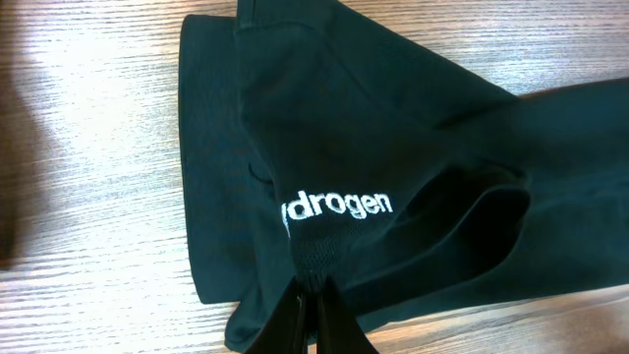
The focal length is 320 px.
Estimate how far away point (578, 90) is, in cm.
25.9
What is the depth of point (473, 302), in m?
0.288
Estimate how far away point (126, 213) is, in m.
0.224
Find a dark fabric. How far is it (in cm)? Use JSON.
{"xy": [473, 176], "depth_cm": 24.6}
